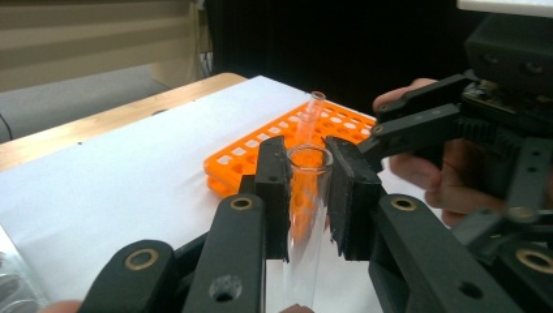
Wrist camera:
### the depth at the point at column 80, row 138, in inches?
Approx. 17 inches.

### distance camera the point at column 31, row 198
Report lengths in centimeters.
Approx. 30 centimeters.

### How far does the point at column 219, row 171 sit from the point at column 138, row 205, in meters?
Approx. 0.10 meters.

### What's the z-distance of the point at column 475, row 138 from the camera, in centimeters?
Approx. 16 centimeters.

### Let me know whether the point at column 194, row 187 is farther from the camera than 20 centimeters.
Yes.

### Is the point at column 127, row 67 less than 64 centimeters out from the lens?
No.

